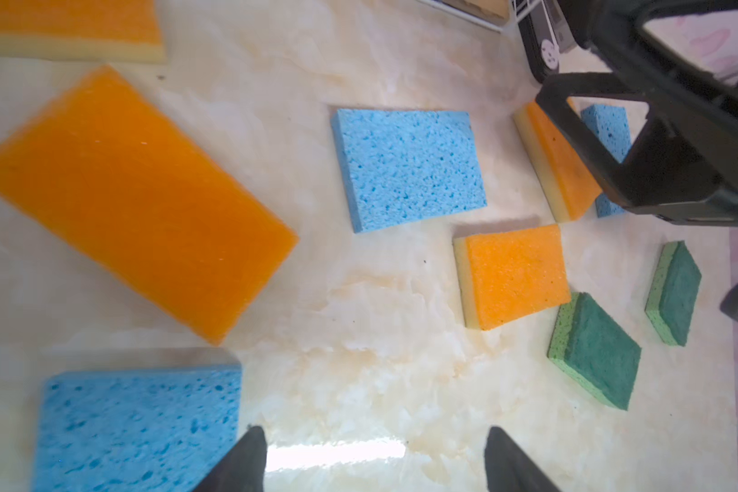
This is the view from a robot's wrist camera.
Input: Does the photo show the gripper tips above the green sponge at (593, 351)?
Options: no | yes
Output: no
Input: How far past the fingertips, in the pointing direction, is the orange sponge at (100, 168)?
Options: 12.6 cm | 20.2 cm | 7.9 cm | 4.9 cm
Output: 7.9 cm
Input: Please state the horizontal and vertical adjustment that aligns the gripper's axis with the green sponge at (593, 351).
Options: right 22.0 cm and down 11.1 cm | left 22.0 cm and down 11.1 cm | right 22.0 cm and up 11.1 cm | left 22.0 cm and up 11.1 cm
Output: right 22.0 cm and down 11.1 cm
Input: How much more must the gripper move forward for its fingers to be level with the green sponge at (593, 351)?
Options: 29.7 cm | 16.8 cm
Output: 16.8 cm
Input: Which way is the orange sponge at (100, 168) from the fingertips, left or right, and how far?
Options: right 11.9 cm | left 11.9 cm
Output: left 11.9 cm
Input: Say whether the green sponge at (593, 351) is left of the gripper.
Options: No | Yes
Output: No
